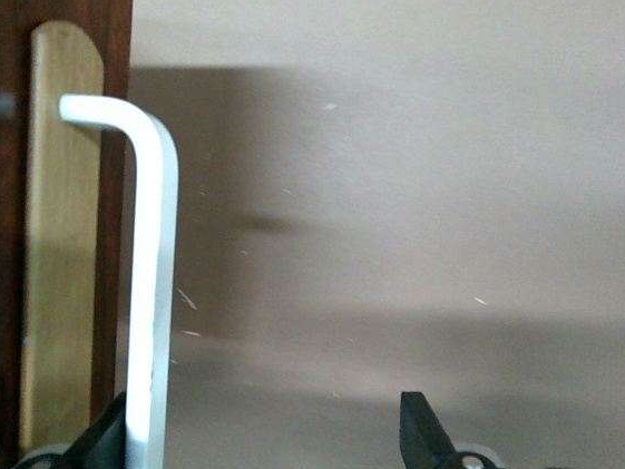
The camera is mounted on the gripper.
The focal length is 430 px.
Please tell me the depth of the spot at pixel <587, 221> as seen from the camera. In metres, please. 0.238 metres
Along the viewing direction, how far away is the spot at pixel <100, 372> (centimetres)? 15.7 centimetres
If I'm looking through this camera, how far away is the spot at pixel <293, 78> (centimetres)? 25.8 centimetres
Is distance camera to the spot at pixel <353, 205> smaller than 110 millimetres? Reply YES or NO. NO
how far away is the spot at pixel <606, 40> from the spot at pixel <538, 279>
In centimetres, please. 13.1 centimetres
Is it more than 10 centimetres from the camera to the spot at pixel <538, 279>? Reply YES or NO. YES
